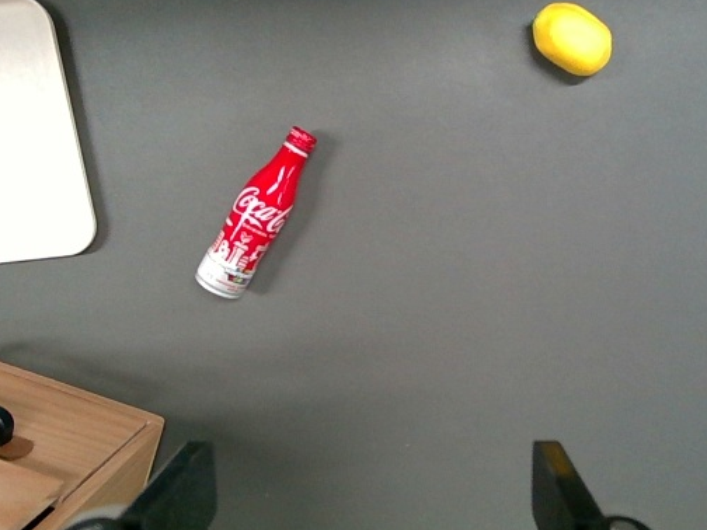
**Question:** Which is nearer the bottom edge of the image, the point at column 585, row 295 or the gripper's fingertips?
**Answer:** The gripper's fingertips are nearer the bottom of the image than the point at column 585, row 295.

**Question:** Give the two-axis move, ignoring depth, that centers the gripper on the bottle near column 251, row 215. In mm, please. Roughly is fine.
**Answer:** Roughly 143 mm to the left and 54 mm up.

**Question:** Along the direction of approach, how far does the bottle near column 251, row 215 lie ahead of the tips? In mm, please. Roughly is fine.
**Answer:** Something like 396 mm.

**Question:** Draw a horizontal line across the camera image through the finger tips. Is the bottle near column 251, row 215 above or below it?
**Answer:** The bottle near column 251, row 215 appears above the finger tips in the camera image.

